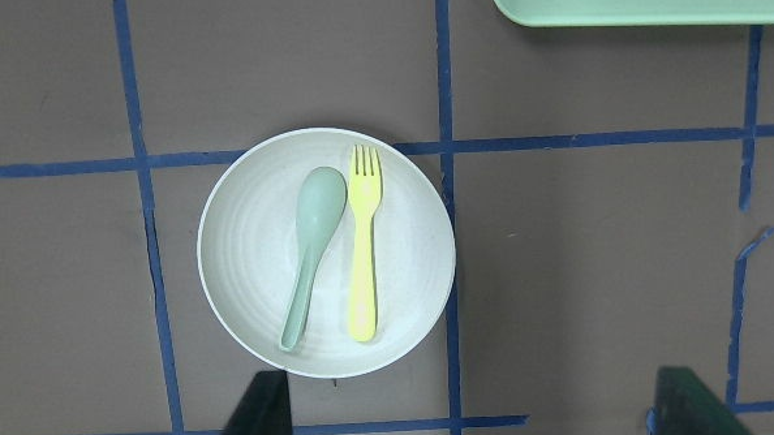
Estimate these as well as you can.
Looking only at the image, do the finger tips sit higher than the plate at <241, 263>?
no
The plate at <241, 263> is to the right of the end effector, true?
no
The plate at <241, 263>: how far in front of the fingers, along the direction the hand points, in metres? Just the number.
0.325
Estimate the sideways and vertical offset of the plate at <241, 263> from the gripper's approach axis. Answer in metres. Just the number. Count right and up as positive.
(-0.169, -0.052)
